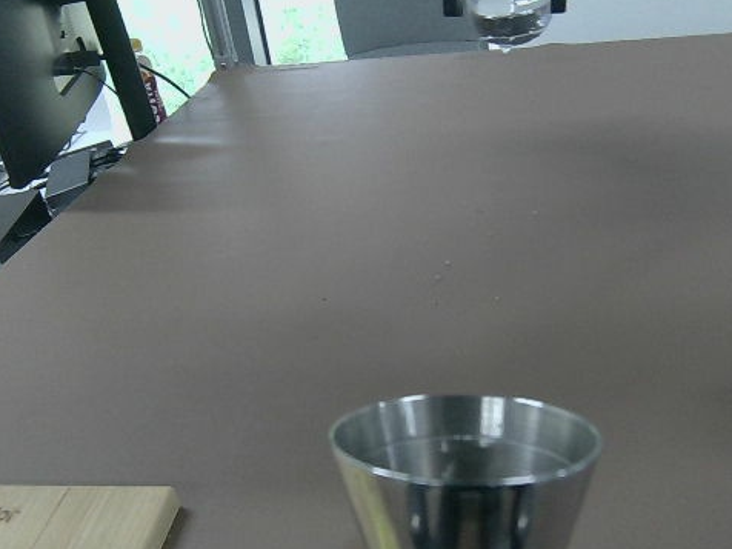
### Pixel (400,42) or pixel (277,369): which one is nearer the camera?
pixel (277,369)

